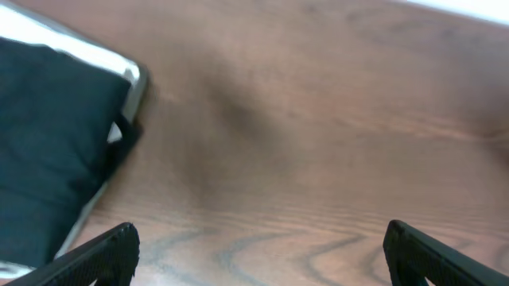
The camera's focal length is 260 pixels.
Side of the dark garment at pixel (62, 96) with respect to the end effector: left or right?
left
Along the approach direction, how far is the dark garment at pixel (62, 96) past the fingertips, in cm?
about 16.1 cm
